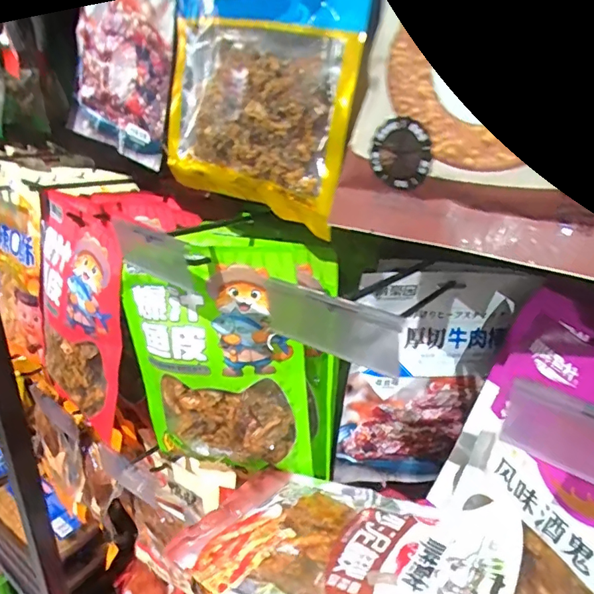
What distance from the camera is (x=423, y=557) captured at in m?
0.374

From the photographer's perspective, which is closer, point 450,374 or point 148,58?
point 148,58

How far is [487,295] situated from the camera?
48.2 centimetres

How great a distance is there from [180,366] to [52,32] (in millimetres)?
370

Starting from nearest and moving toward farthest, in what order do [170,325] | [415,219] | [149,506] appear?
[415,219] < [170,325] < [149,506]

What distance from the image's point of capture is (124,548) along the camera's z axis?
0.970 metres

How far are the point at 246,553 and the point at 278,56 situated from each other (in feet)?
1.254

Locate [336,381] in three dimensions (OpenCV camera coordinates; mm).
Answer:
(41, 88, 516)

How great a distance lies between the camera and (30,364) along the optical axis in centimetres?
82.5

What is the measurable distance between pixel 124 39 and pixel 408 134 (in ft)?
1.056

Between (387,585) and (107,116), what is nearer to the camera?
(387,585)

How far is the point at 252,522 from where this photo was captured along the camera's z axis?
16.90 inches

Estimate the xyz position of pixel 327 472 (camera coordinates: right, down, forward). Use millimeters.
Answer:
(34, 196, 551)

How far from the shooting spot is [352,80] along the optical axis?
34.4 cm

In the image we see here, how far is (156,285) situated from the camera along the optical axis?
1.608ft

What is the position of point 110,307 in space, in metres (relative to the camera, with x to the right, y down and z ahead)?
(-0.198, 0.011, 0.526)

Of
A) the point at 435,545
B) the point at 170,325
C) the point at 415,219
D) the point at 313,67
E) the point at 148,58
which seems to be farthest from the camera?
the point at 170,325

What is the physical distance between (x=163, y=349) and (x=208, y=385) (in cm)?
5.9

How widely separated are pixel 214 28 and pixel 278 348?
280 mm

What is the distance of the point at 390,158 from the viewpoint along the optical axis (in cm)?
30.8

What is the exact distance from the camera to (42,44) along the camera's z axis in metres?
0.510

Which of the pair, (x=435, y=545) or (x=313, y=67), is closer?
(x=313, y=67)

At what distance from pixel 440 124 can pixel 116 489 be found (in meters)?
0.673
